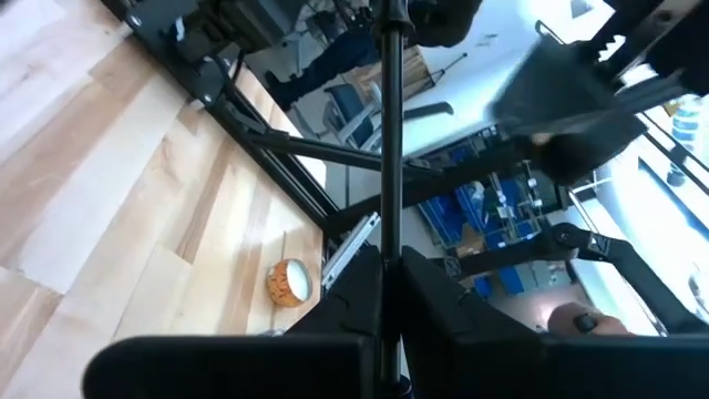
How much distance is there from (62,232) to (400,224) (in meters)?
0.289

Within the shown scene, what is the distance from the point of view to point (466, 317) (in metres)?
0.064

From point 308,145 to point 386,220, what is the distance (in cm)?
46.2

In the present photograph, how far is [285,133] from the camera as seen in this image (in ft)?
1.735

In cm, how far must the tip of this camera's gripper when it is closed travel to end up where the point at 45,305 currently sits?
26.5

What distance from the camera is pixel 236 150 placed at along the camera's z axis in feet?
1.661

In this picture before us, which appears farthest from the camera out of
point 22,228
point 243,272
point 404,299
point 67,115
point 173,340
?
point 243,272

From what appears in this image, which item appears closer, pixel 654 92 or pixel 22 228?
pixel 654 92

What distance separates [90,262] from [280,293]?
0.212 meters

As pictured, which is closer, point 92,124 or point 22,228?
point 22,228

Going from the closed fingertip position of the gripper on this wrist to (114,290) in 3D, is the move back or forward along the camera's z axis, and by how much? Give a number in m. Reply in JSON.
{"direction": "forward", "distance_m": 0.177}

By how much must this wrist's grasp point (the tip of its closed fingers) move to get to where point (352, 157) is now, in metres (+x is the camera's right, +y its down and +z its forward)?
(-0.016, -0.089, 0.453)

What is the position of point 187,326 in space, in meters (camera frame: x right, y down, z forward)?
(-0.158, 0.115, 0.333)

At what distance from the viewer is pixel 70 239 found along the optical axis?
0.889 feet

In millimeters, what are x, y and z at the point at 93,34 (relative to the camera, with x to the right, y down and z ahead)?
(-267, -170, 360)

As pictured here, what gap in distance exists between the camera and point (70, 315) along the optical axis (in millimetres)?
253

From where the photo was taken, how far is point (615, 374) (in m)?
0.036

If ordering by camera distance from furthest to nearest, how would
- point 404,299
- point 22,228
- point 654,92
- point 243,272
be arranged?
point 243,272 → point 22,228 → point 654,92 → point 404,299

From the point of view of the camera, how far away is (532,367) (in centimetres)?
3.6

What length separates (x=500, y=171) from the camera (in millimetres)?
537

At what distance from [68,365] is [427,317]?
286mm

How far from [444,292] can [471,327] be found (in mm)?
14

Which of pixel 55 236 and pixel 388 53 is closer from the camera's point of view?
pixel 388 53

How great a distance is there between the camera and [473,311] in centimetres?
6.6

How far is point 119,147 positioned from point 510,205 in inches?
156.33

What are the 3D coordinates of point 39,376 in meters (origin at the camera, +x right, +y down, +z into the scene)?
(-0.203, 0.111, 0.227)

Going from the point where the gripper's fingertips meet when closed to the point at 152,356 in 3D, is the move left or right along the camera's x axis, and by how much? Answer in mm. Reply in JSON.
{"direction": "left", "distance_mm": 30}
